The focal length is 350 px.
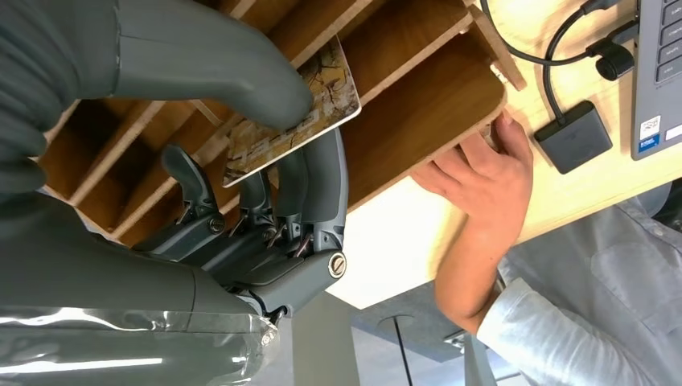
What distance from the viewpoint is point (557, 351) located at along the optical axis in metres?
0.363

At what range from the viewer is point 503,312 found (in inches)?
14.82

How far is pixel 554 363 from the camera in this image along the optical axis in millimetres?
363

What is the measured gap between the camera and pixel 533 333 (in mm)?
369

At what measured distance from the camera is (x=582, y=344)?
362 millimetres

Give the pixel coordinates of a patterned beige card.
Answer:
(322, 105)
